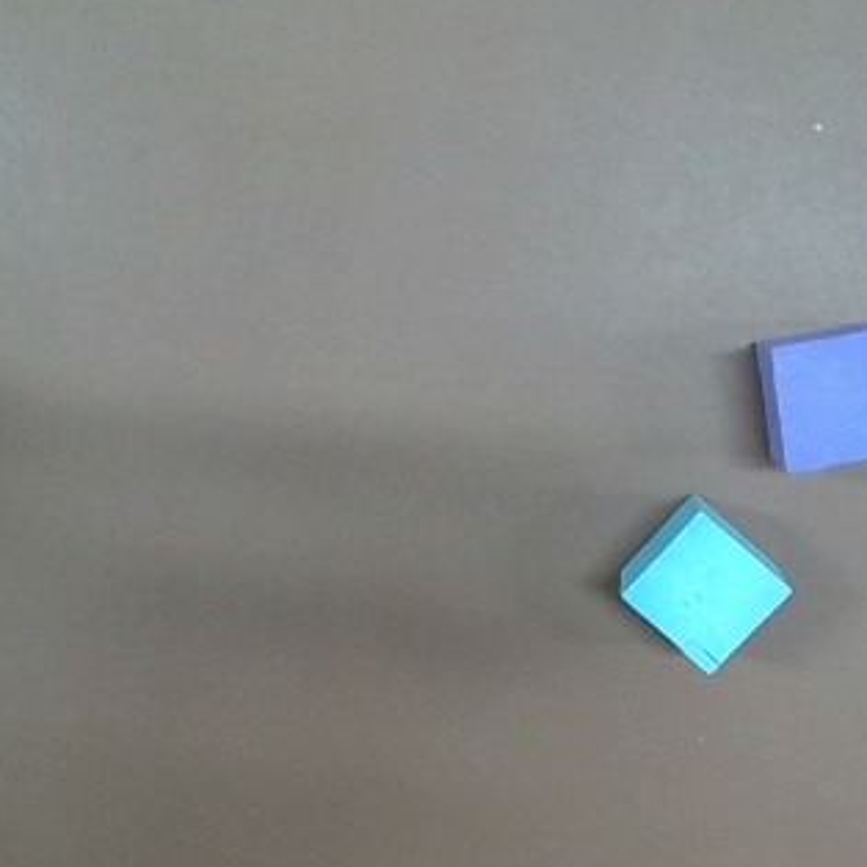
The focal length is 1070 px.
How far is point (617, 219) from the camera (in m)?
0.55
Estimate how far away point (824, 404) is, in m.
0.50
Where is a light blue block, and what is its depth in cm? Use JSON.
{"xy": [697, 581], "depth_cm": 52.3}
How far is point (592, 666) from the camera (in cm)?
59.2
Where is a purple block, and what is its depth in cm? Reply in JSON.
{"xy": [832, 385], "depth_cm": 49.8}
